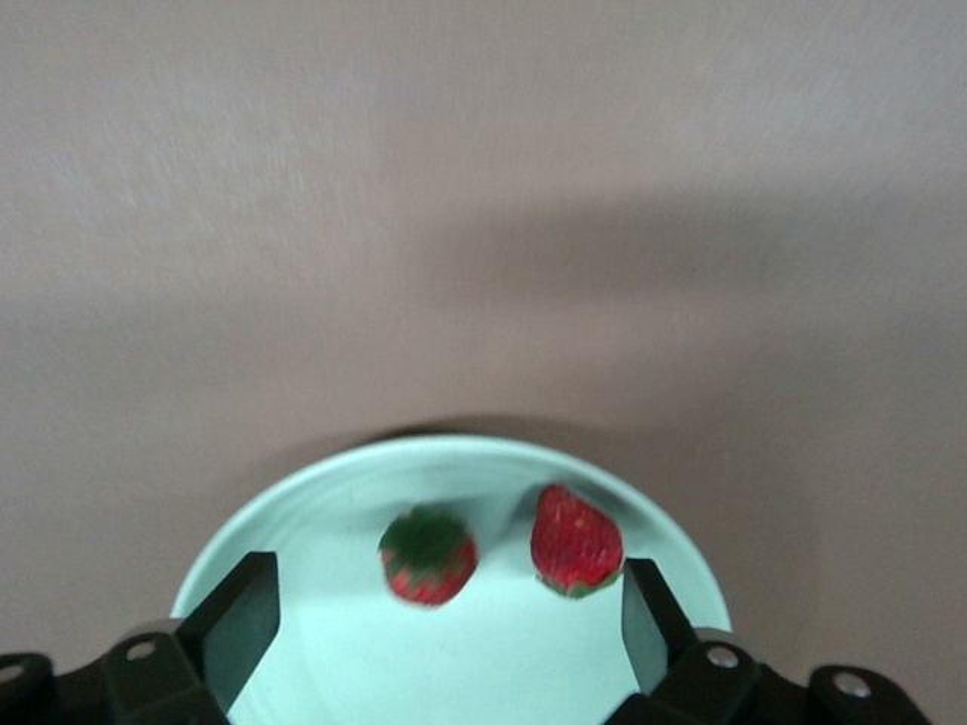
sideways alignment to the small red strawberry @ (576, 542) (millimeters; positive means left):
-39
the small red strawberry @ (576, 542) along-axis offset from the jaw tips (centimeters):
2.8
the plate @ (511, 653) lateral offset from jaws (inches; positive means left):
-0.8
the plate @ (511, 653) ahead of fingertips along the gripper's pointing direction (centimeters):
5.6
